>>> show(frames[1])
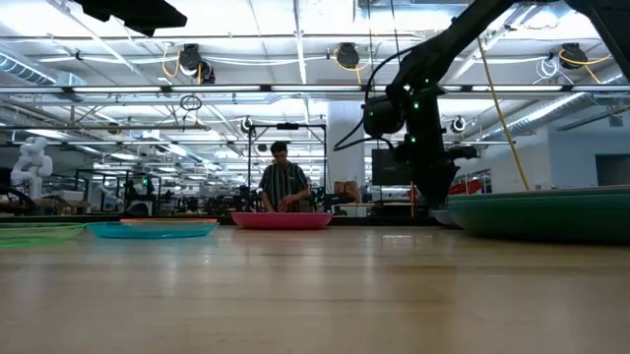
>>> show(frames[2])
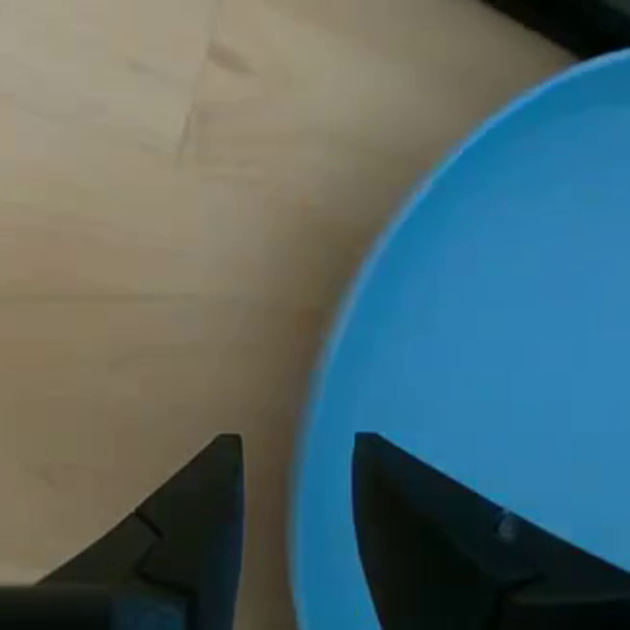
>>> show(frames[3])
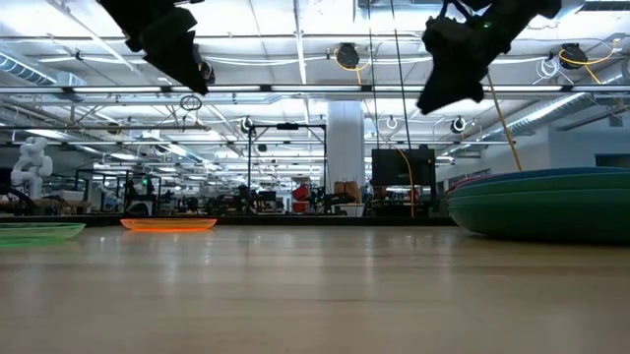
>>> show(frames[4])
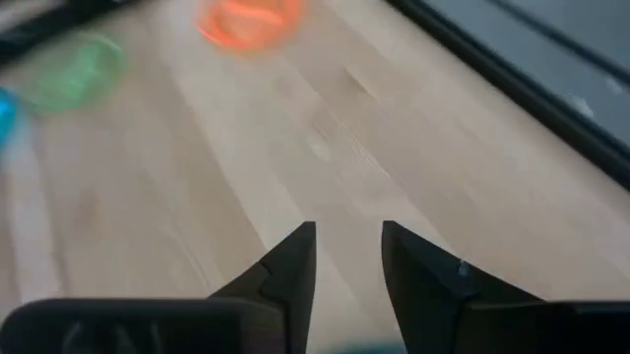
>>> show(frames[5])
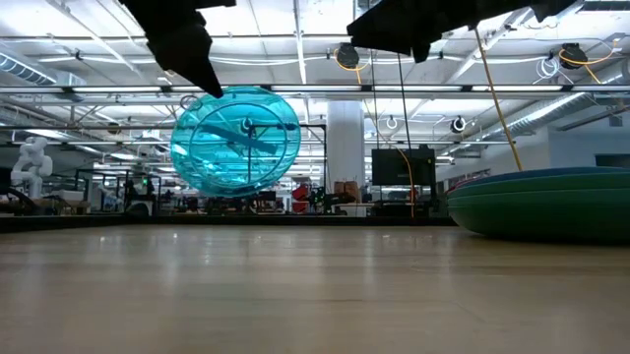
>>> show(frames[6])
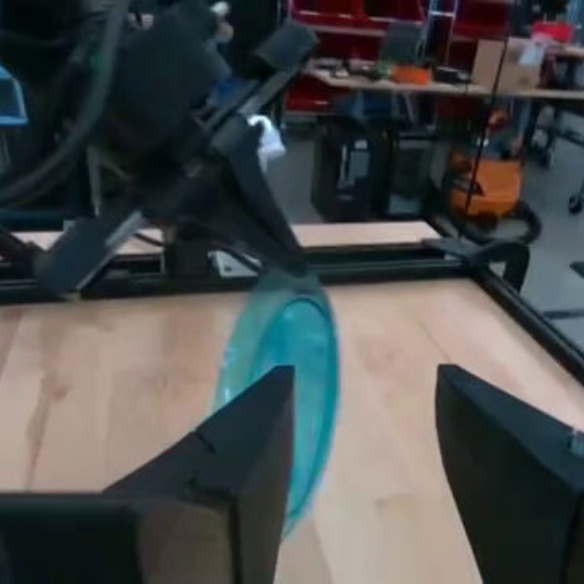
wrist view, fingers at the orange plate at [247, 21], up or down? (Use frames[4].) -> up
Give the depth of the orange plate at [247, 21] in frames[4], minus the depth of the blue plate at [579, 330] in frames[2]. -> 29.5 cm
